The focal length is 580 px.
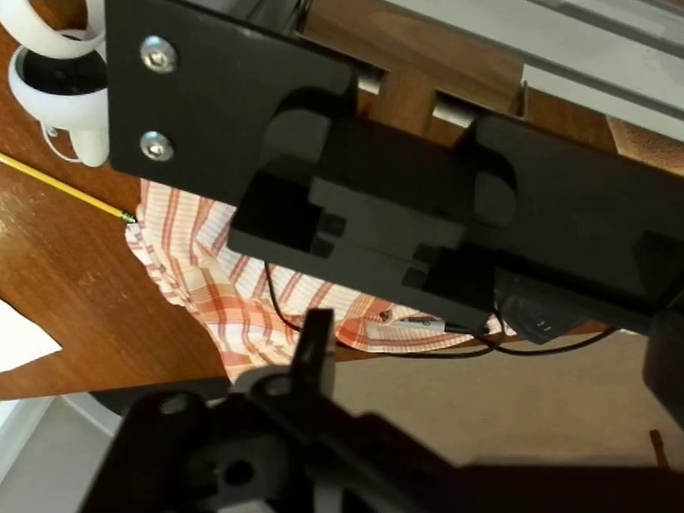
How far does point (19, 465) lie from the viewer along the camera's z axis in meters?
2.199

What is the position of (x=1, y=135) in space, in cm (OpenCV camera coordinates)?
(-33.2, -11.8, 59.6)

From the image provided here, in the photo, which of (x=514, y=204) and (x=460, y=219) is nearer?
(x=460, y=219)

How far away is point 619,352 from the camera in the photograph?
1690mm

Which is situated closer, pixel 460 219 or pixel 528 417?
pixel 460 219

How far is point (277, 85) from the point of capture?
0.216 m

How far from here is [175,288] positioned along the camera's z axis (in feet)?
2.221

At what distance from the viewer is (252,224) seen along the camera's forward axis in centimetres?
21.1

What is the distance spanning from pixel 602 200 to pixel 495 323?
1.436 feet

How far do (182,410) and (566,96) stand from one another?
409 millimetres

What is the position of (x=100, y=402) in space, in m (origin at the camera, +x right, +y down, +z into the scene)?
(-0.976, 0.593, 2.428)

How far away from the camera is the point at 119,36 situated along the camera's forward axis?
0.700 feet

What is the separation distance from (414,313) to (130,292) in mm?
354

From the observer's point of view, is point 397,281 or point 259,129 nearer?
point 397,281

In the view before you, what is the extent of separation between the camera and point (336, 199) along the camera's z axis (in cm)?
18.8

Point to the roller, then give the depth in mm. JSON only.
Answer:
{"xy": [414, 41], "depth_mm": 297}

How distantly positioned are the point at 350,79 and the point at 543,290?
12.4 cm

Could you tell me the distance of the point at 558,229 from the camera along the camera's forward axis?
0.237 meters
